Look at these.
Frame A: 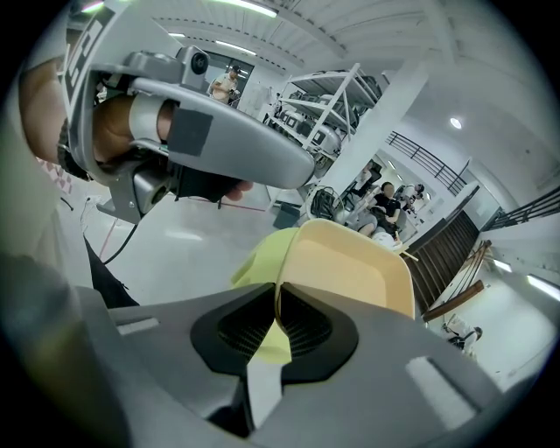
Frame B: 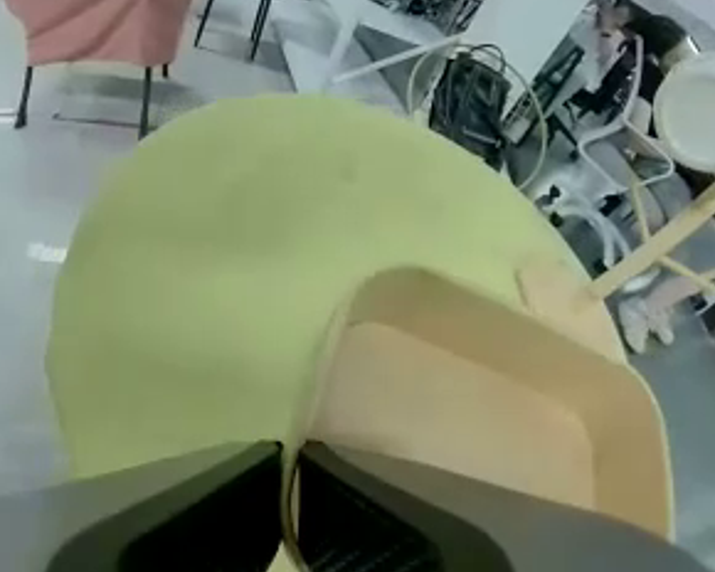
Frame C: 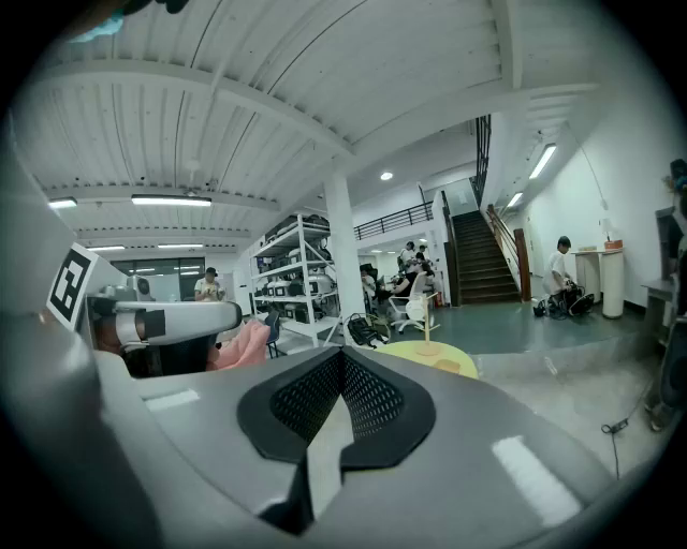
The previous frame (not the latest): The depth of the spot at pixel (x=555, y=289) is 0.41 m.
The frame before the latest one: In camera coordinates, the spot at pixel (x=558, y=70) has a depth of 1.49 m.
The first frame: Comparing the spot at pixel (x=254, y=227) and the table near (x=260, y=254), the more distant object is the spot at pixel (x=254, y=227).
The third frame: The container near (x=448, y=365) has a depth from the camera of 0.59 m.
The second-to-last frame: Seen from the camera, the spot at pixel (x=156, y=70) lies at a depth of 1.44 m.
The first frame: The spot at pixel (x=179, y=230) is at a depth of 1.06 m.
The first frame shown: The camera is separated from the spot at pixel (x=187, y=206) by 1.25 m.
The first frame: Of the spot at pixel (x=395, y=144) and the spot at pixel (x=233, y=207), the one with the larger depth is the spot at pixel (x=395, y=144).
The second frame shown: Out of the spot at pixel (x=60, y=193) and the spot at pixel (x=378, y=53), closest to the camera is the spot at pixel (x=60, y=193).
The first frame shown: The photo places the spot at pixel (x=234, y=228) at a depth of 1.36 m.
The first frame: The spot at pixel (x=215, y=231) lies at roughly 1.24 m from the camera.
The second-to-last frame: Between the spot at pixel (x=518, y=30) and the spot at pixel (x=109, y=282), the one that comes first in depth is the spot at pixel (x=109, y=282).
